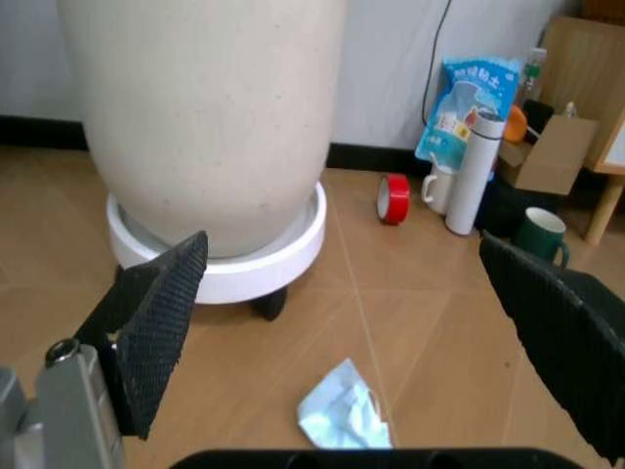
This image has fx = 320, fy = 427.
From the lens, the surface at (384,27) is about 84.4 centimetres away.
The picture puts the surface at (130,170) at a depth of 38.7 centimetres.
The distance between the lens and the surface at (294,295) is 58.9 centimetres.
